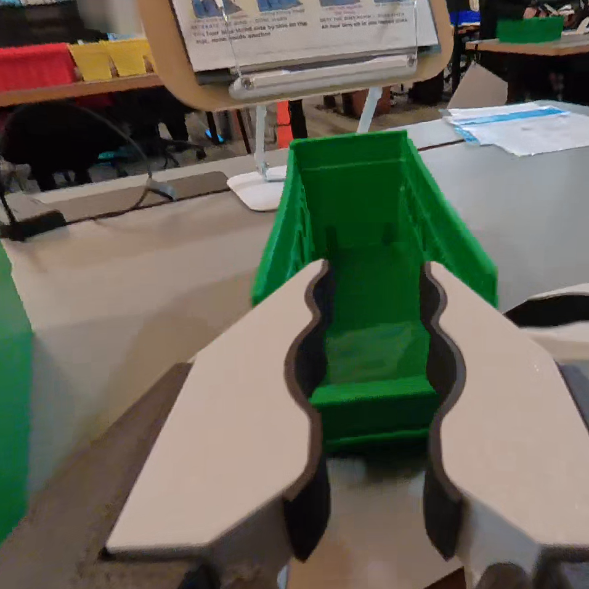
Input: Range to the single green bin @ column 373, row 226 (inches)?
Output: 18.3
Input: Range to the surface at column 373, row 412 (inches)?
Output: 9.0
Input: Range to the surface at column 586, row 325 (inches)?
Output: 6.7
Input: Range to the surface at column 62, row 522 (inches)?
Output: 2.8
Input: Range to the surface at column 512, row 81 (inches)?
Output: 100.5
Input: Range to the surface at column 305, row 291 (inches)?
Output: 4.6
